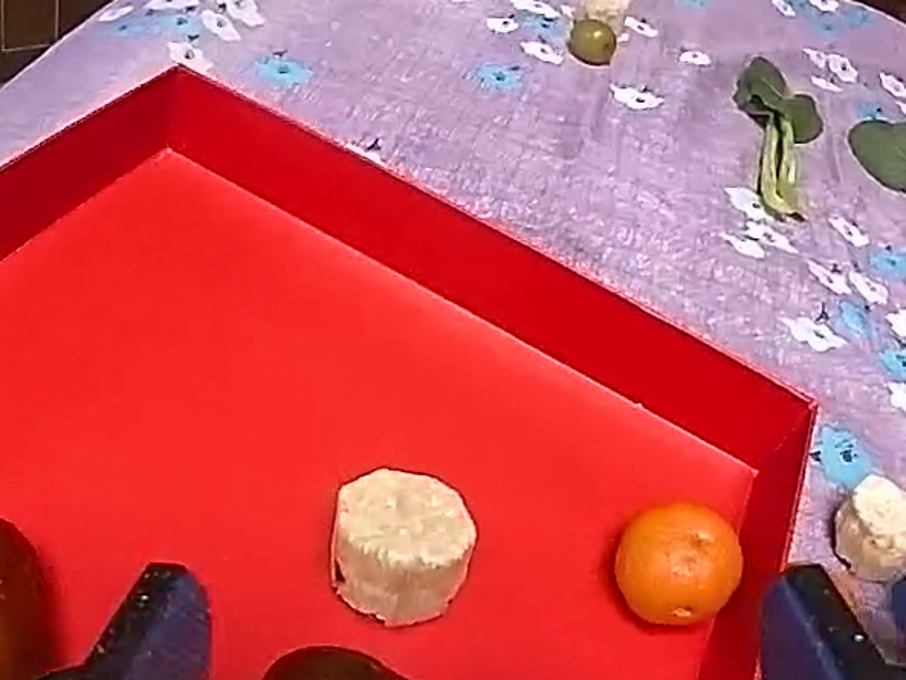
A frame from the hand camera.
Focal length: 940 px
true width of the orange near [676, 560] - 3.3cm
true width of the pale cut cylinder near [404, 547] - 3.1cm
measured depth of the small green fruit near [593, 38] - 46.7cm
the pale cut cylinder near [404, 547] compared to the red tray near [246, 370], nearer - the pale cut cylinder
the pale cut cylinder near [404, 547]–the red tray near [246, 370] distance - 8.0cm
